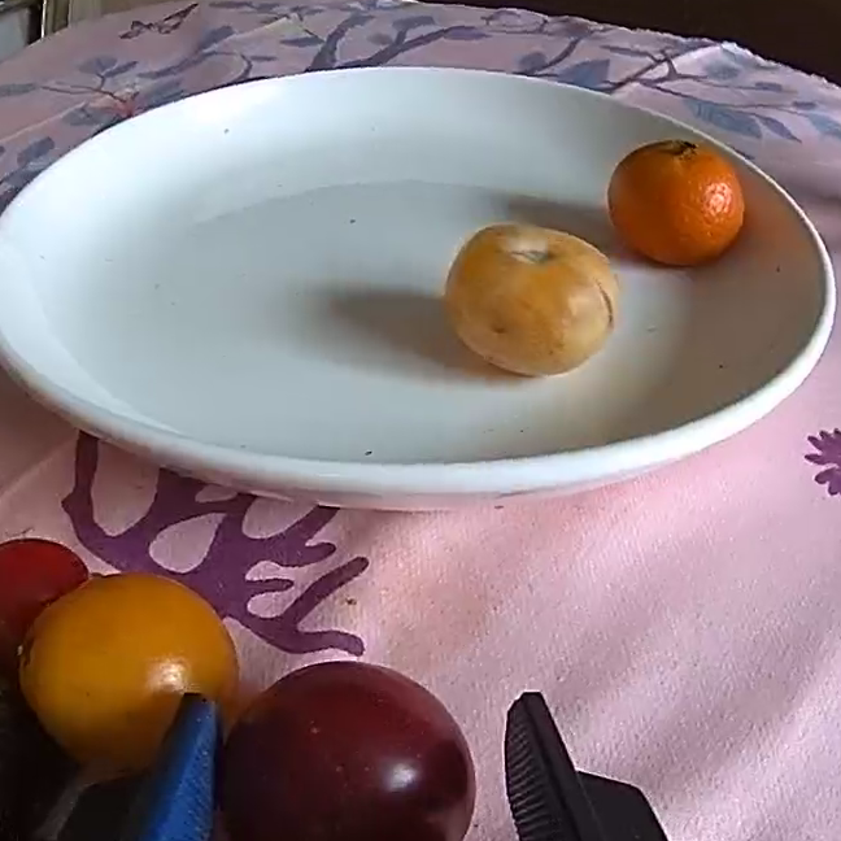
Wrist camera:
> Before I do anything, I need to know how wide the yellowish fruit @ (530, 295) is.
Roughly 4.2 centimetres.
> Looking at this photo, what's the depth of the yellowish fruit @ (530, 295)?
Roughly 18.1 centimetres.
